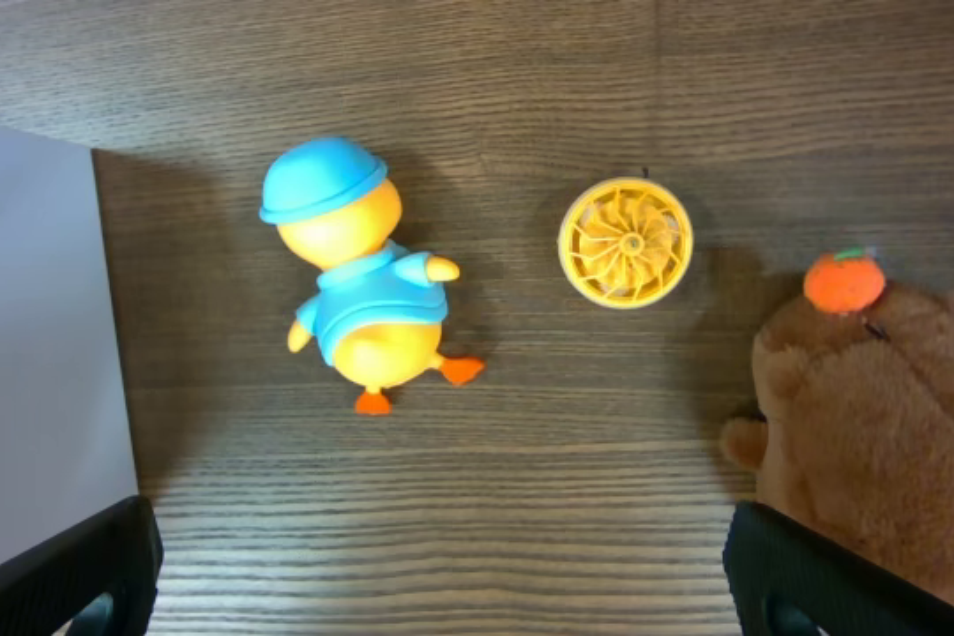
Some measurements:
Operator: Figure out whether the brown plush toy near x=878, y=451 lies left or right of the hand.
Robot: That's right.
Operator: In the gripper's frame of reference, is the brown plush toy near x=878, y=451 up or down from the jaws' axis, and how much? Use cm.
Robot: It's 4.1 cm down in the gripper's frame.
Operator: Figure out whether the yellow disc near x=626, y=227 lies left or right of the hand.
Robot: That's right.
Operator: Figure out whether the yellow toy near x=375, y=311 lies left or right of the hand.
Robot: That's left.
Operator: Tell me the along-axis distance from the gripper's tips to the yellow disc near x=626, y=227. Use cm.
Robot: Close to 14.6 cm.
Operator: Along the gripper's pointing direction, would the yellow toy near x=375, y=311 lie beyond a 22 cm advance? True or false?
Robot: False.
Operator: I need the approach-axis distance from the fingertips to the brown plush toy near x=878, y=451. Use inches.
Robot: 2.9 in ahead.
